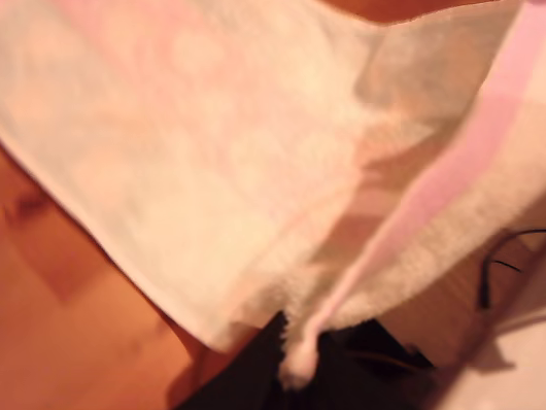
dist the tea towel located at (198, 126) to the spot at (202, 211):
57 millimetres
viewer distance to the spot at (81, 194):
267 millimetres
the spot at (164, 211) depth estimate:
269 millimetres
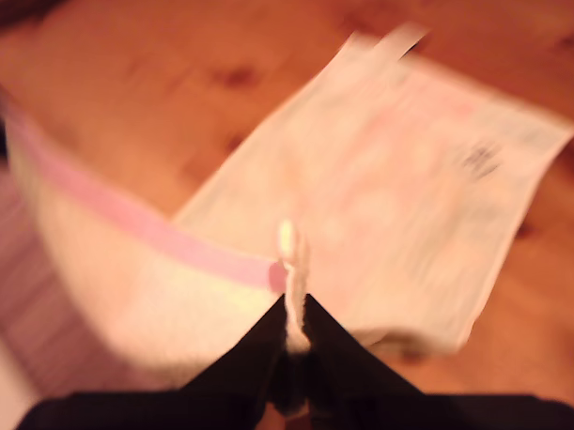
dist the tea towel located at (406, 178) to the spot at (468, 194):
49 millimetres
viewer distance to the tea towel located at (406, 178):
350 millimetres
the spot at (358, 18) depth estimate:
453 millimetres
